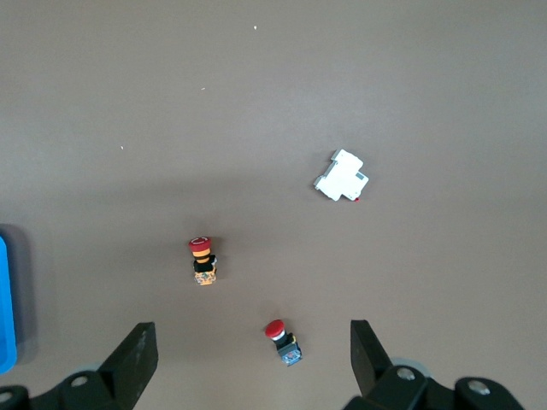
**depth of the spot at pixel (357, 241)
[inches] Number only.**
23.3

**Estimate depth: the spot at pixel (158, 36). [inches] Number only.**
20.6

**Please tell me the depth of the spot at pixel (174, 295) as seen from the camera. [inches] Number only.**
23.5

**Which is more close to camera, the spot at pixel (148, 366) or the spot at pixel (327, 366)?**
spot at pixel (148, 366)

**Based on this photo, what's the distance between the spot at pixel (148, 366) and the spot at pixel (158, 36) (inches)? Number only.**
20.8

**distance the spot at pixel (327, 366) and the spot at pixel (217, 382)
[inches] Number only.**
8.4

